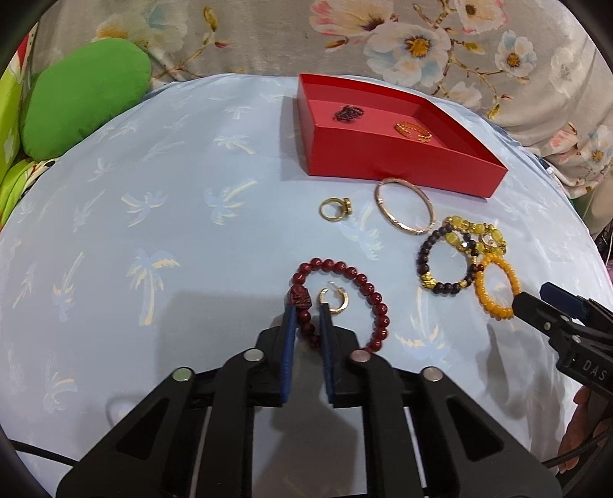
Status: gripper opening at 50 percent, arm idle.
which is nearer, the blue cloth @ (153, 229) or the spot at (272, 363)
Answer: the spot at (272, 363)
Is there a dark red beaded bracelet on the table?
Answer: Yes, a dark red beaded bracelet is lying on the table.
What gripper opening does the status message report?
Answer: 50 percent
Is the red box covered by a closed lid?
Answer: No, it is open.
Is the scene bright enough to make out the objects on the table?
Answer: The scene is well lit, and the objects on the table are easy to make out.
